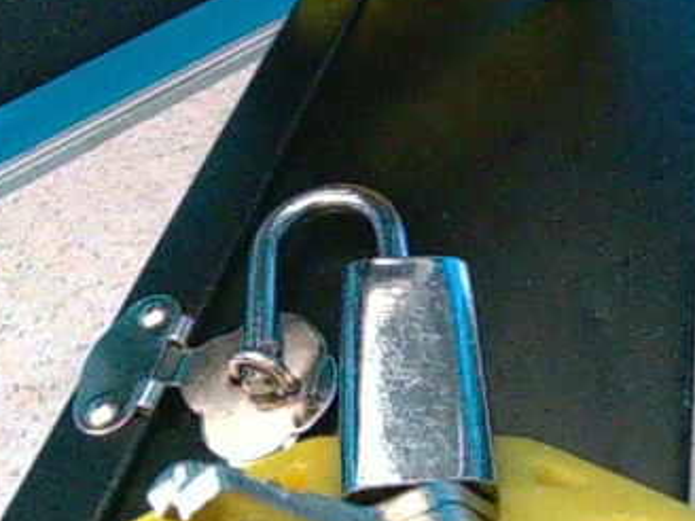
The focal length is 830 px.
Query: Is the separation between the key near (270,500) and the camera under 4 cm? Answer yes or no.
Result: No
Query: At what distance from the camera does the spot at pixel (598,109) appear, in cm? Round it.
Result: I'd say 15 cm.
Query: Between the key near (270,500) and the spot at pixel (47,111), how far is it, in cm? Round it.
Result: Around 51 cm, point to point.
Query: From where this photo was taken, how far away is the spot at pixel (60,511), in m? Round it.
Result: I'd say 0.12 m.
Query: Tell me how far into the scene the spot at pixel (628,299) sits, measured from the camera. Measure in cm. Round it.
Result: Looks like 12 cm.
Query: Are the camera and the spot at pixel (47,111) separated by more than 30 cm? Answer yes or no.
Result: Yes
